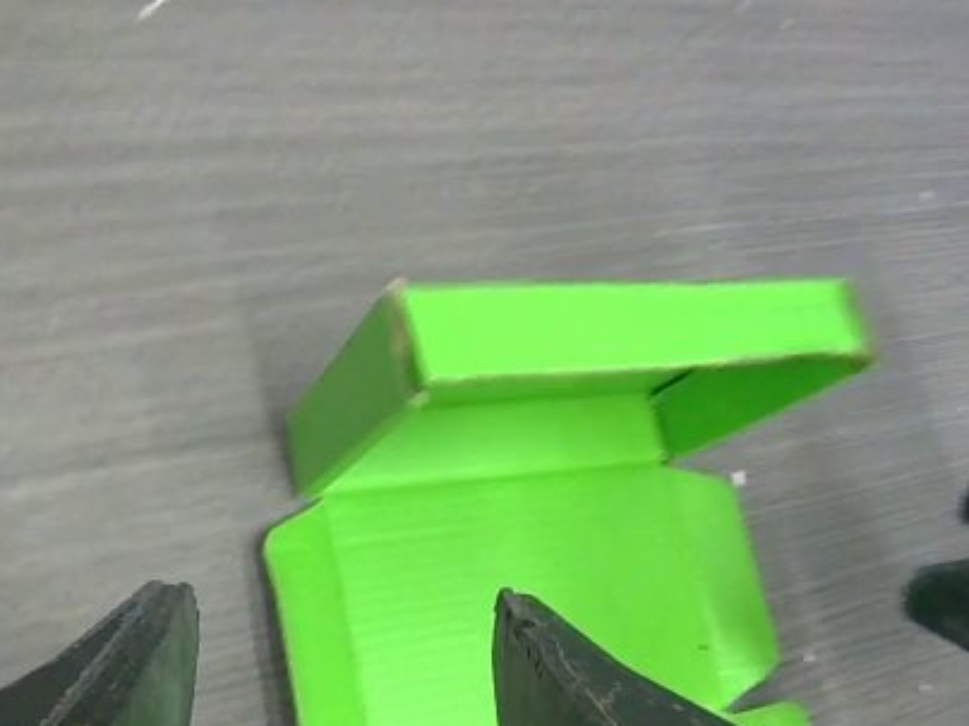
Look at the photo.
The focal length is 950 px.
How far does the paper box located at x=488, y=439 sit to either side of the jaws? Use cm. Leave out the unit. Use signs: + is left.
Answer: -4.1
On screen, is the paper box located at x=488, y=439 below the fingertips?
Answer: no
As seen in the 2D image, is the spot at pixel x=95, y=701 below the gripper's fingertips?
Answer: yes
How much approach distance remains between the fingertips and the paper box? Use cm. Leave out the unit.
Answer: 11.1
